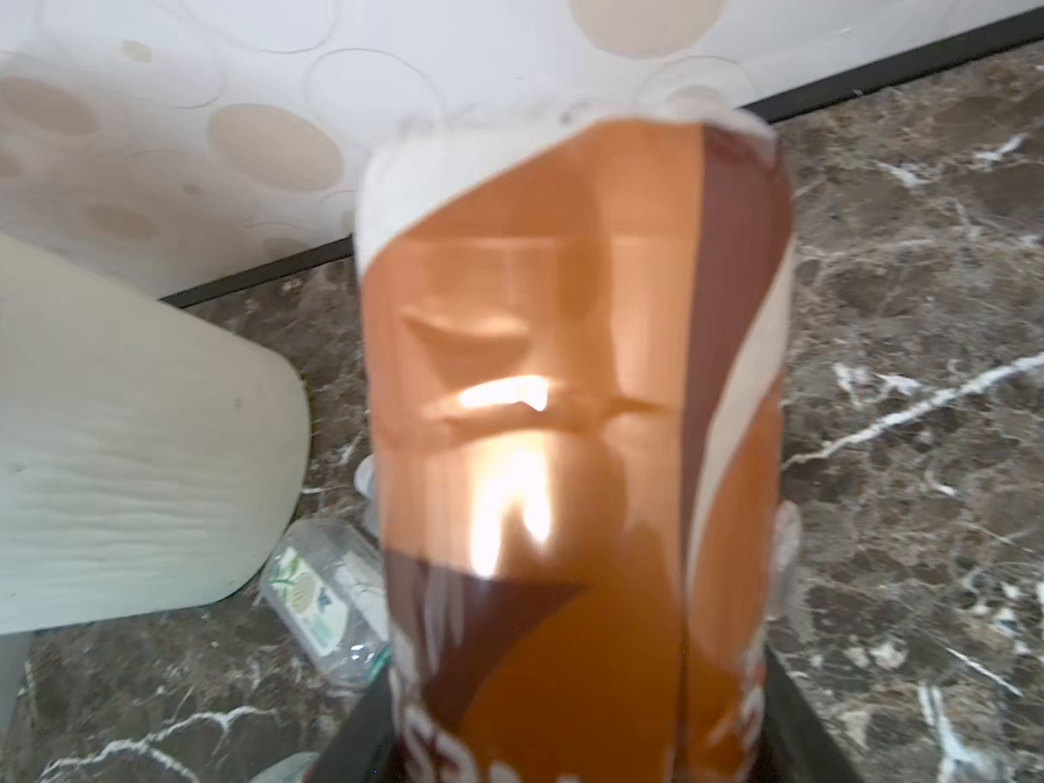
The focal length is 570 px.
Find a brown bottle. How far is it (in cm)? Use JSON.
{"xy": [580, 444], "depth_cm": 5.3}
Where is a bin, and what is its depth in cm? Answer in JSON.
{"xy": [79, 444], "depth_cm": 33.5}
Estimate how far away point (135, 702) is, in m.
0.494
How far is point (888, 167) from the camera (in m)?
0.355
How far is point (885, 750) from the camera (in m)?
0.272
